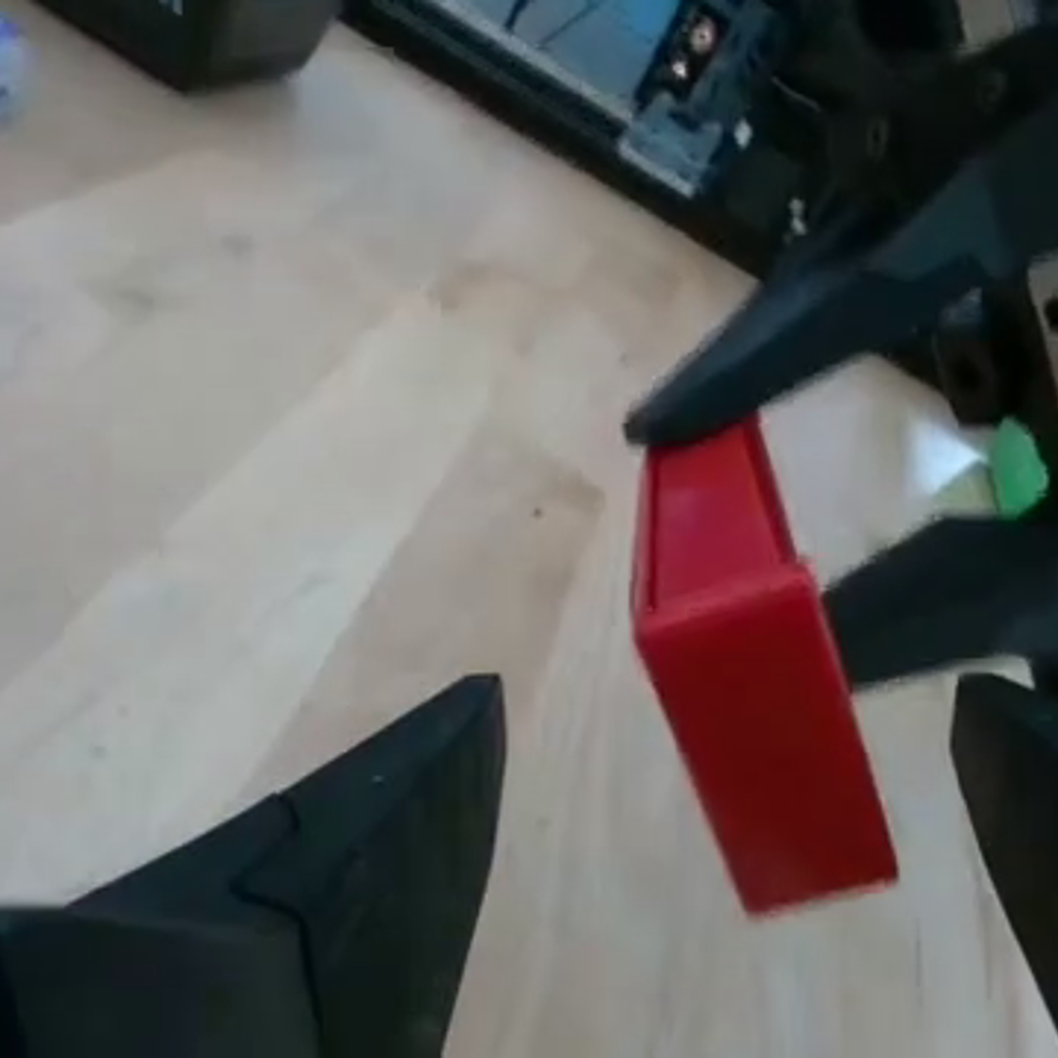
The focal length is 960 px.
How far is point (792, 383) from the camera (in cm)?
11.8
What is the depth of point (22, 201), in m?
0.271
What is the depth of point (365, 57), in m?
0.491
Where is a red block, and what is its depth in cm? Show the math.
Pixel: (736, 645)
Edges: (663, 703), (833, 647)
Apparent size = √((833 - 663)² + (703 - 647)²) = 179 px
Actual size ≈ 1.4 cm
Depth = focal length · actual size / apparent size = 960 · 1.4 / 179 = 7.5 cm
